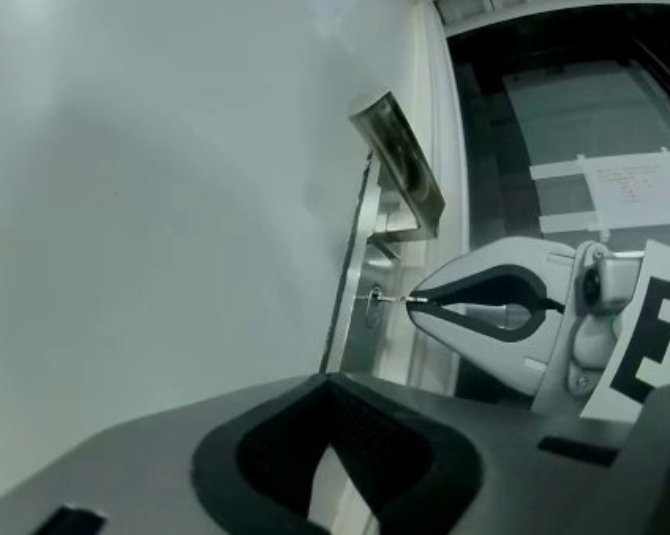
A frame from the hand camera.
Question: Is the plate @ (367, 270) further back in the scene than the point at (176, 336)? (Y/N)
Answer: Y

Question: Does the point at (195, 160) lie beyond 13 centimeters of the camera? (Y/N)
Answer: N

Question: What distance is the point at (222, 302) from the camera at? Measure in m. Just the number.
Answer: 0.110

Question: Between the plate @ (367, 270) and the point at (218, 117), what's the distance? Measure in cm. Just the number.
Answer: 14.8

